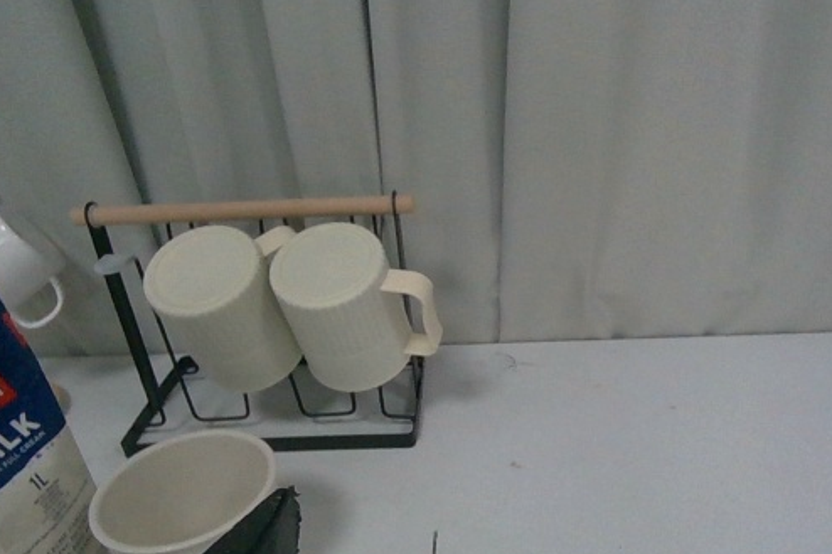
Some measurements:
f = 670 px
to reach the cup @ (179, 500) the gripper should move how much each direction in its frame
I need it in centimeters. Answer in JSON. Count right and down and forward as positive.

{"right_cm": -19.2, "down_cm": 20.8, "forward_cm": 21.6}

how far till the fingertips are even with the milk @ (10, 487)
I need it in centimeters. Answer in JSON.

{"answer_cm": 15.7}

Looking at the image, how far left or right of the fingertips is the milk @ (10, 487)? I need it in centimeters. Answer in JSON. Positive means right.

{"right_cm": -23.2}

